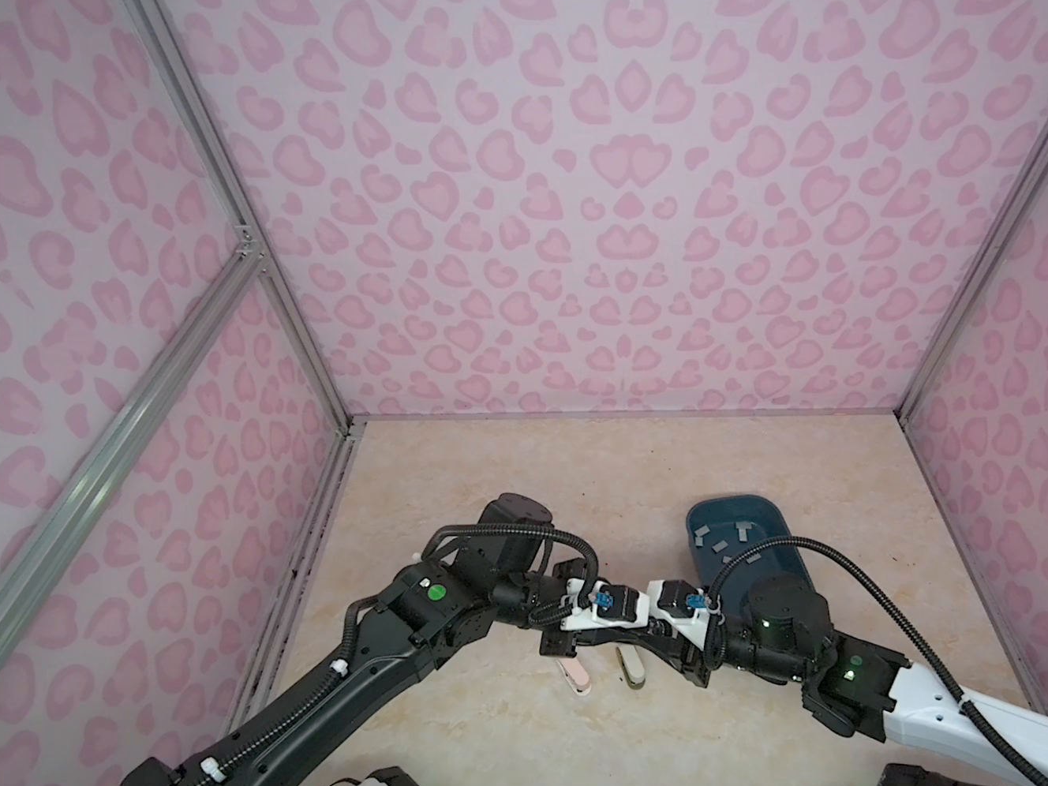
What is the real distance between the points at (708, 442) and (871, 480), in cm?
31.6
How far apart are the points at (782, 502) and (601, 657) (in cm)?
45.2
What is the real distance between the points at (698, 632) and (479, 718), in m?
0.396
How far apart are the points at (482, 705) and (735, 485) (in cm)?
59.4
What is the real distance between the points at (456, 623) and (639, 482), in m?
0.663
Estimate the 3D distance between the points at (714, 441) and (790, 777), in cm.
61.1
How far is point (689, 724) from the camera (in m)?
0.843
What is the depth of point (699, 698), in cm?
86.6
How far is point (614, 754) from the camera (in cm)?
82.3
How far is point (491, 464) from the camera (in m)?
1.159
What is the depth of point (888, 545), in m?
1.032
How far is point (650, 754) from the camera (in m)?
0.819
